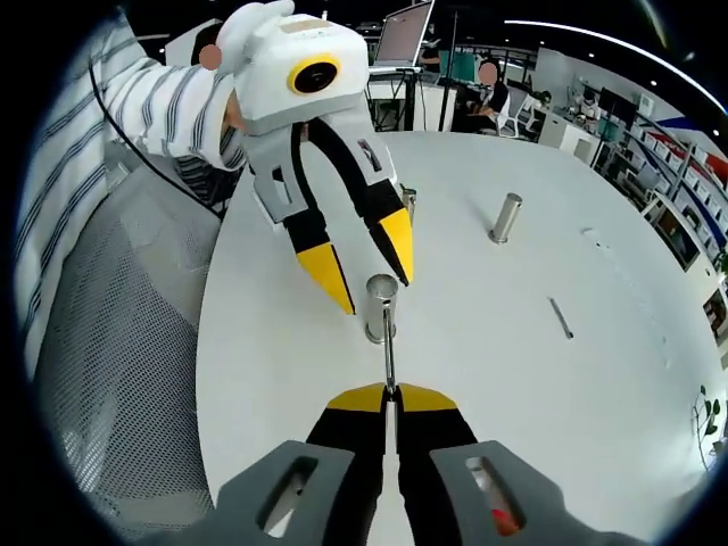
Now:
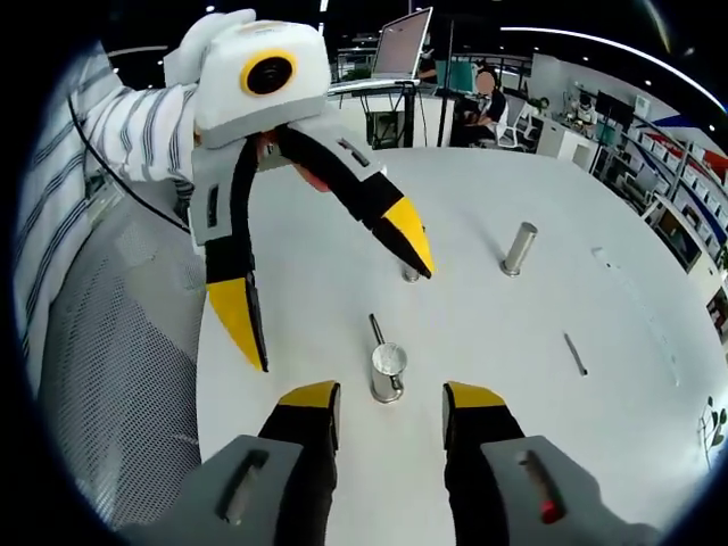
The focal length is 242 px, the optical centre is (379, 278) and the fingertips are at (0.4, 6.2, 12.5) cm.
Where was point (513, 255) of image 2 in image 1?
[501, 224]
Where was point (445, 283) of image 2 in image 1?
[436, 251]
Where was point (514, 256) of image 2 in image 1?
[502, 225]
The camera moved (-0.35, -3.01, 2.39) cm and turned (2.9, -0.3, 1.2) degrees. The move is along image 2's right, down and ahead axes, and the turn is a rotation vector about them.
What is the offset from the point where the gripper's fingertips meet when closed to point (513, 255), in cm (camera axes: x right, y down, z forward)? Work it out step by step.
Match in image 1: (501, 224)
Lens distortion: too large to triangulate
Estimated depth ≈ 24.0 cm
Right of the camera ≈ 15.0 cm
Down from the camera ≈ -2.6 cm
Offset = (right, down, depth) - fingertips = (15.0, -2.6, 24.0) - (0.4, 6.2, 12.5) = (14.6, -8.8, 11.5) cm
Between the fingers? no
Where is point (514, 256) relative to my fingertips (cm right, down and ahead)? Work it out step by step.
Match in image 1: (502, 225)
Lens distortion: too large to triangulate
Estimated depth ≈ 23.9 cm
Right of the camera ≈ 15.1 cm
Down from the camera ≈ -2.5 cm
Offset = (right, down, depth) - fingertips = (15.1, -2.5, 23.9) - (0.4, 6.2, 12.5) = (14.7, -8.7, 11.4) cm
Between the fingers? no
